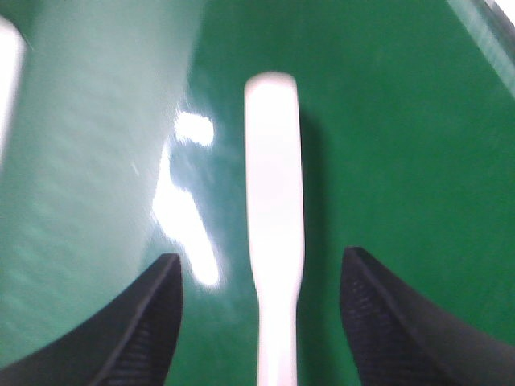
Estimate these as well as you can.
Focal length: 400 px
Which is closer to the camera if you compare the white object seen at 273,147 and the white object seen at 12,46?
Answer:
the white object seen at 273,147
